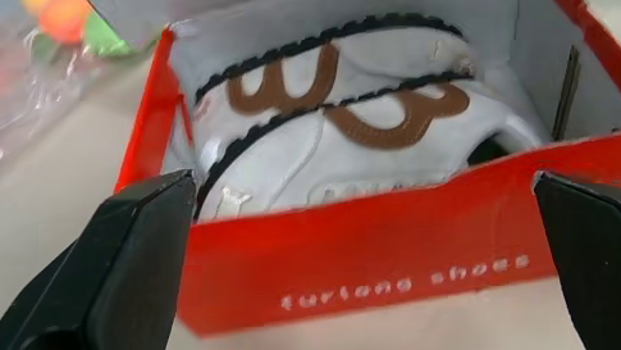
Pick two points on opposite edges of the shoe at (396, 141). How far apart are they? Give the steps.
Actual size ≈ 12.9 cm
Edges: (208, 180), (518, 116)
Apparent size = √((518 - 208)² + (180 - 116)²) = 317 px
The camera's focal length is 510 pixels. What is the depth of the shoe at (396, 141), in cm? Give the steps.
Distance from the camera = focal length × actual size / apparent size = 510 × 12.9 / 317 = 20.8 cm
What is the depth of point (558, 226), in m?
0.096
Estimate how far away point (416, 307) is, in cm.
21.3
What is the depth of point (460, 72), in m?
0.227
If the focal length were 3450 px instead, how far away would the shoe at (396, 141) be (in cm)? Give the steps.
Distance from the camera = focal length × actual size / apparent size = 3450 × 12.9 / 317 = 140.4 cm
